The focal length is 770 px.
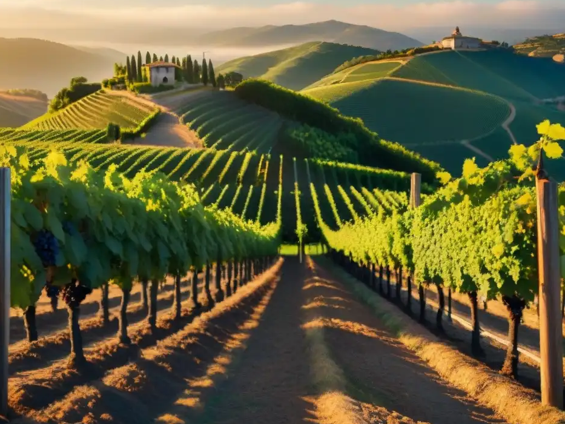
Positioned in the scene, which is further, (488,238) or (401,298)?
(401,298)

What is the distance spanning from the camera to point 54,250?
10.0 metres

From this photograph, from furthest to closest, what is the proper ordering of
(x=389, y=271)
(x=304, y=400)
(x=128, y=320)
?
(x=389, y=271) → (x=128, y=320) → (x=304, y=400)

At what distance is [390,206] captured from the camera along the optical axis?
72479 millimetres

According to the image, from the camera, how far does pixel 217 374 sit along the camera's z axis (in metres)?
13.9

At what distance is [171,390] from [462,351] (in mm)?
8203

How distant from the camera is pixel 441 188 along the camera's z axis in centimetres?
1797

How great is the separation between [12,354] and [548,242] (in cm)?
992

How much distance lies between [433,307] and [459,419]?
20412 mm

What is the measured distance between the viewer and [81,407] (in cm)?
938

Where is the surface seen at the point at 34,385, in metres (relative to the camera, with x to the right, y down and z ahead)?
(-3.27, 2.28, 10.20)

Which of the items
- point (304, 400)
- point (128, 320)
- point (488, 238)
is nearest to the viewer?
point (304, 400)

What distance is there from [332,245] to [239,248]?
33.5m

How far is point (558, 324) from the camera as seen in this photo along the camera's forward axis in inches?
462

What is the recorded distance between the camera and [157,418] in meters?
10.3

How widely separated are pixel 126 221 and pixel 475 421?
6.43m

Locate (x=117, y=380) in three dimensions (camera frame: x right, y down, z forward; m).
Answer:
(-2.39, 2.44, 11.24)

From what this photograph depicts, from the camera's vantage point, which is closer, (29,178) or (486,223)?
(29,178)

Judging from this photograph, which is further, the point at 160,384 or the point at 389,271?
the point at 389,271

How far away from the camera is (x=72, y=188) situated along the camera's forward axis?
1076 cm

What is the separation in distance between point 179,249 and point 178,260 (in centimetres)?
64

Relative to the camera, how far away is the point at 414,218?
23.0 m

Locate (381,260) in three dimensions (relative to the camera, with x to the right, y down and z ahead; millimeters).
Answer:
(4015, 1983, 31363)
